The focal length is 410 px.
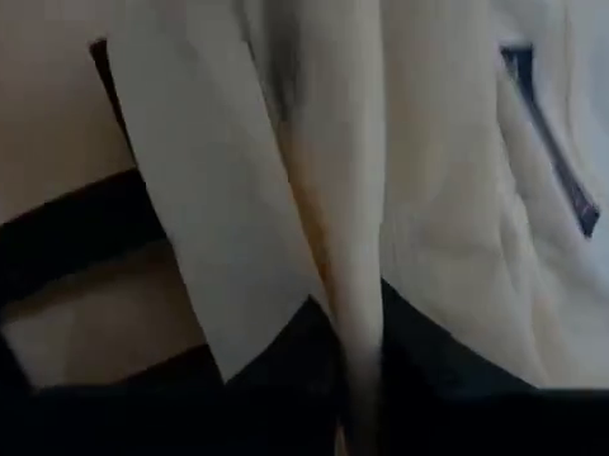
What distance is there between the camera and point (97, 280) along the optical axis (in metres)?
0.161

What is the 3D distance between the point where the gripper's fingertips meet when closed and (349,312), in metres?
0.026

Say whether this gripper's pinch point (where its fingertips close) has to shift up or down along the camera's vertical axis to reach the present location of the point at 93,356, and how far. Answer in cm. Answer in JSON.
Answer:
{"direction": "down", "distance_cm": 2.9}

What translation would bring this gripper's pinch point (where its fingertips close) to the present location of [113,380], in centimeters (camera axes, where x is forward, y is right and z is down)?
(4.7, -8.4, 3.9)

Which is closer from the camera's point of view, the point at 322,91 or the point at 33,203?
the point at 322,91

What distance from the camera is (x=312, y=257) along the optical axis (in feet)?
0.295

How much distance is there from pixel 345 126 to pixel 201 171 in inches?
1.38

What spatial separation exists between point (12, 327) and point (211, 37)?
125mm

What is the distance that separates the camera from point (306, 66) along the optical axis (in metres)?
0.097

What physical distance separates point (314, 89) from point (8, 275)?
12.4cm

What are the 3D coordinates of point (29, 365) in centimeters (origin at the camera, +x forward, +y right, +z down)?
(14.5, -9.7, 4.9)

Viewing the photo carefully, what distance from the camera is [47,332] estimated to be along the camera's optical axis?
15.0 cm

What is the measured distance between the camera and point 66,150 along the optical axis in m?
0.166

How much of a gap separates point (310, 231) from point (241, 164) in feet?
0.068

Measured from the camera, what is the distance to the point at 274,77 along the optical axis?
9.8 centimetres

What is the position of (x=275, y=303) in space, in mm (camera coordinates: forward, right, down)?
(91, -6, 17)

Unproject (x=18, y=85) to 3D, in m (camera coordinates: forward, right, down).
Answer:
(0.163, -0.113, -0.056)

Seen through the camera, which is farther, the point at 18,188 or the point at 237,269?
the point at 18,188

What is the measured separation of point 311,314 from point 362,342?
11 mm

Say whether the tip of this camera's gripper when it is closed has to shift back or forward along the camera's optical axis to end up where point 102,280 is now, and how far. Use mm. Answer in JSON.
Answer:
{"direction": "forward", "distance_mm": 53}

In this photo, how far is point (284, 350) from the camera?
68mm

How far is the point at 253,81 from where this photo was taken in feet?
0.293

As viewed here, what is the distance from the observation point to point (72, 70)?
174mm

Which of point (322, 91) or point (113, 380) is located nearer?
point (322, 91)
